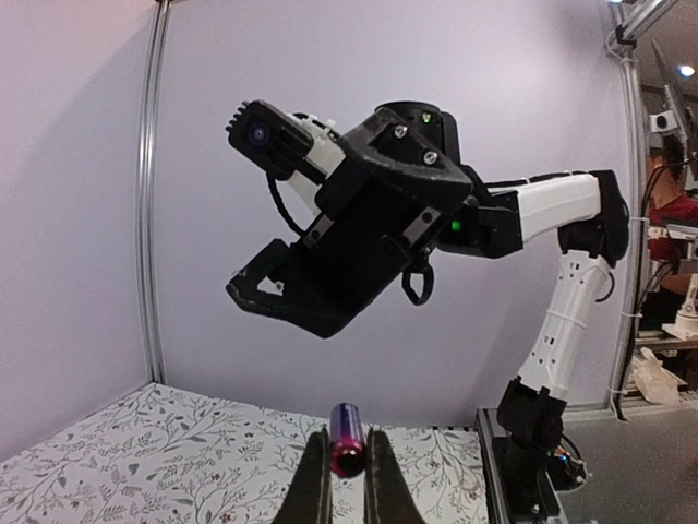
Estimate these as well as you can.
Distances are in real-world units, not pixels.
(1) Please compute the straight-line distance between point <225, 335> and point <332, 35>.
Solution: 26.0 inches.
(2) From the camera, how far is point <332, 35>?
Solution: 25.7 inches.
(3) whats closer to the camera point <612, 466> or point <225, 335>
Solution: Point <612, 466>.
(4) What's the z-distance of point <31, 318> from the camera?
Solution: 18.7 inches.
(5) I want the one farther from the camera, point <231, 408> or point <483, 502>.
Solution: Point <231, 408>.
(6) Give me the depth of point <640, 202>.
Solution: 21.2 inches.
